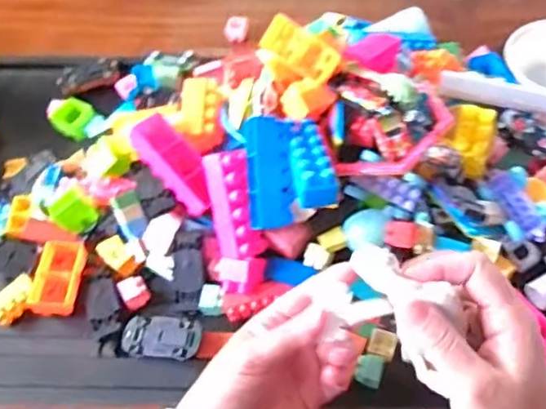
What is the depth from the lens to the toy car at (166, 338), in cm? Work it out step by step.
Edges: (121, 334), (201, 340)
Real size across the view ≈ 6.5 cm
Size in pixels = sqrt((201 - 121)^2 + (340 - 334)^2) = 80 px
Focal length ≈ 580 px
Depth = focal length * real size / size in pixels = 580 * 6.5 / 80 = 47.1 cm
